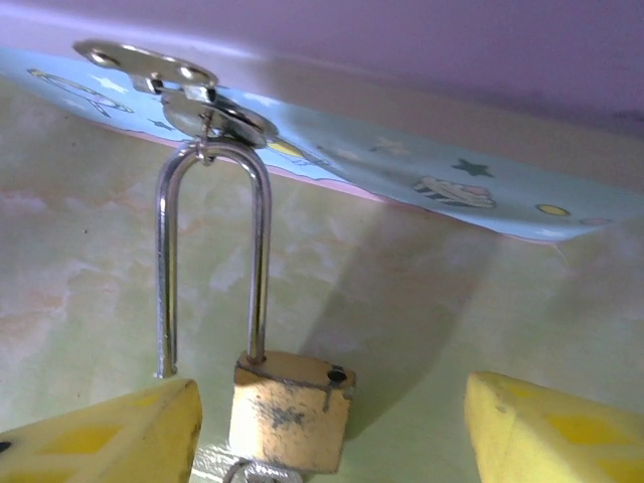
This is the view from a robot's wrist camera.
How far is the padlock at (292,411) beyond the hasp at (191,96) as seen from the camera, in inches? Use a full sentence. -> Relative to the camera, the padlock at (292,411) is deeper than the hasp at (191,96) by 1.1 inches.
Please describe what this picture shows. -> The picture shows an open padlock with a long shackle hanging from a metal fitting at the edge of a purple and light blue surface, with two yellow gripper fingers visible below.
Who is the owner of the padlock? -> The photograph cannot establish that.
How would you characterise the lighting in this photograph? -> The lighting is uneven, with visible shadows on the greenish surface.
